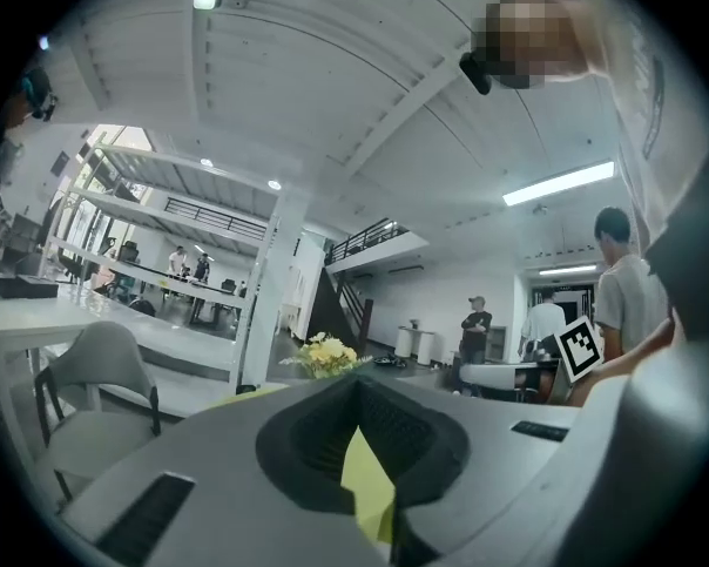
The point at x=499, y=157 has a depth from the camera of 133 cm.
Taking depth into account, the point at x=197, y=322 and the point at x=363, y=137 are 405 cm apart.
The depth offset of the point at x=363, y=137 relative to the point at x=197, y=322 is -111 cm.
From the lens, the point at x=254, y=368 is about 143 cm away.
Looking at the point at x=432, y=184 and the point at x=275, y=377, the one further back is the point at x=432, y=184.
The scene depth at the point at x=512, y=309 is 268 cm.
